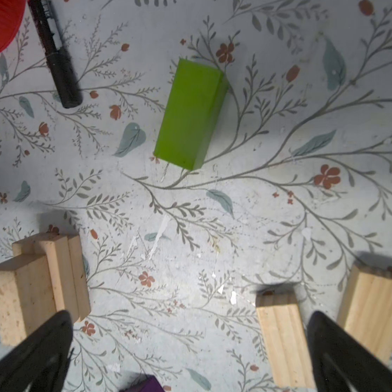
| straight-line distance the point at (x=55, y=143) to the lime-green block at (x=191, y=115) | 5.6 inches |
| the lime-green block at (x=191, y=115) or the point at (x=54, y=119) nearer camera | the lime-green block at (x=191, y=115) |
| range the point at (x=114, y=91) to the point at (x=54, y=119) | 2.6 inches |
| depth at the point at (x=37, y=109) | 8.4 inches |
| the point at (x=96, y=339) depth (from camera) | 9.4 inches |
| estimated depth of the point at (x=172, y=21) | 6.7 inches |
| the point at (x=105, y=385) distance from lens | 9.6 inches |
